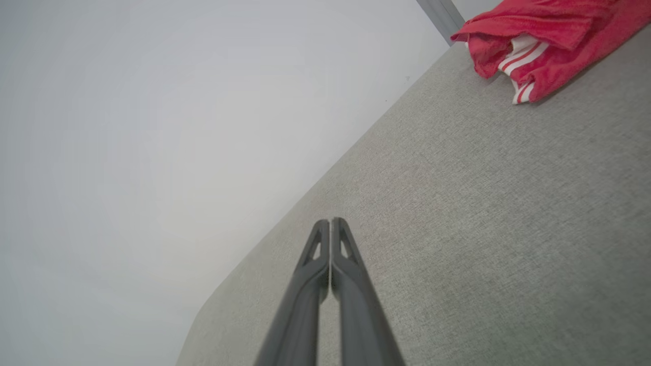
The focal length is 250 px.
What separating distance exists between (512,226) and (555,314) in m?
0.06

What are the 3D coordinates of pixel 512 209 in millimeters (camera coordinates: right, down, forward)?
(131, 18, 172)

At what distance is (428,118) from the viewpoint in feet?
1.00

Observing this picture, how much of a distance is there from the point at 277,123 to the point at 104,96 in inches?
14.72

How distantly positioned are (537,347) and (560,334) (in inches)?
0.53

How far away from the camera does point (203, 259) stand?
816 millimetres

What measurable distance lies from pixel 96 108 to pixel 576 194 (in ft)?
2.55

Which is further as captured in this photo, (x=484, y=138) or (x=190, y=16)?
(x=190, y=16)

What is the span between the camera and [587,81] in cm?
17.6

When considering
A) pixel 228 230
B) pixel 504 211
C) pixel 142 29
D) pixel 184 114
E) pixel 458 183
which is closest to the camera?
pixel 504 211

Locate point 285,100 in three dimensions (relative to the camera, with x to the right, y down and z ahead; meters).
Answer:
(-0.091, -0.192, 0.588)

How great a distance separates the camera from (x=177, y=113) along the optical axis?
58.0 cm

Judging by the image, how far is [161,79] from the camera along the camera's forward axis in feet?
1.74

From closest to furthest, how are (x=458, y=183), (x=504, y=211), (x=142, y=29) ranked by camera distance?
(x=504, y=211) < (x=458, y=183) < (x=142, y=29)

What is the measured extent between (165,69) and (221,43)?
0.426 feet

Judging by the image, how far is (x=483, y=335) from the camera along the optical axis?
0.15m

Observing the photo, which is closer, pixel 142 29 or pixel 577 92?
pixel 577 92

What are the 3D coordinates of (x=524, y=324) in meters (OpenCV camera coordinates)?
(0.113, 0.080, 0.138)

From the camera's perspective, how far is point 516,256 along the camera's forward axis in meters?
0.16

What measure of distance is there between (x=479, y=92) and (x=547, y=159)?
123 millimetres

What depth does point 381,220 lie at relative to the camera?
263 millimetres

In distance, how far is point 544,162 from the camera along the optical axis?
6.72 inches

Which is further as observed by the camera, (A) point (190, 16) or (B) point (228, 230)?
(B) point (228, 230)
